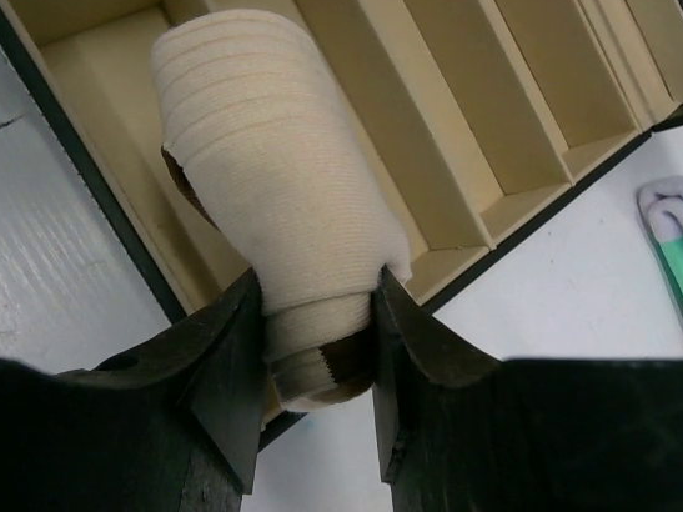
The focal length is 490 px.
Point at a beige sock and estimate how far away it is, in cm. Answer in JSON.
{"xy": [259, 136], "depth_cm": 11.9}
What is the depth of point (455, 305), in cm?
25.4
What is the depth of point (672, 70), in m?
0.255
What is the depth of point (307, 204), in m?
0.118
